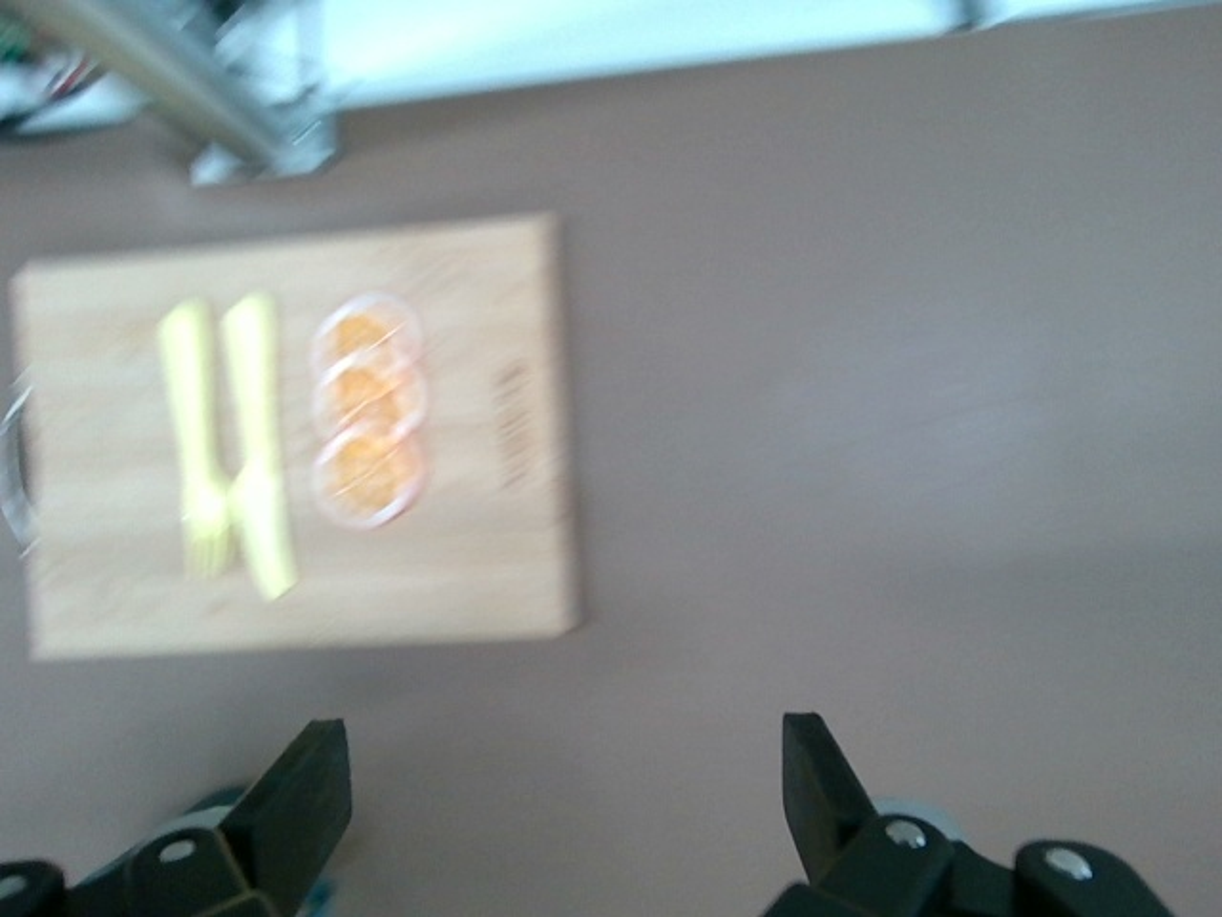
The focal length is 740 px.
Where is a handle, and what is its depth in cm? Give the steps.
Location: (14, 501)
Edges: (14, 398), (18, 541)
Apparent span = sqrt((18 - 14)^2 + (541 - 398)^2) = 143 px
Actual span ≈ 9.0 cm
Depth = focal length * actual span / apparent span = 740 * 9.0 / 143 = 46.6 cm
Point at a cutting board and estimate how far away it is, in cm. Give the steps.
Location: (472, 564)
Edges: (28, 454), (562, 425)
Apparent span = sqrt((562 - 28)^2 + (454 - 425)^2) = 535 px
Actual span ≈ 33.3 cm
Depth = focal length * actual span / apparent span = 740 * 33.3 / 535 = 46.1 cm
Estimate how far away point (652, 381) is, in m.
0.431
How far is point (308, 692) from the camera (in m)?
0.447
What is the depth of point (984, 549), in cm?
41.3
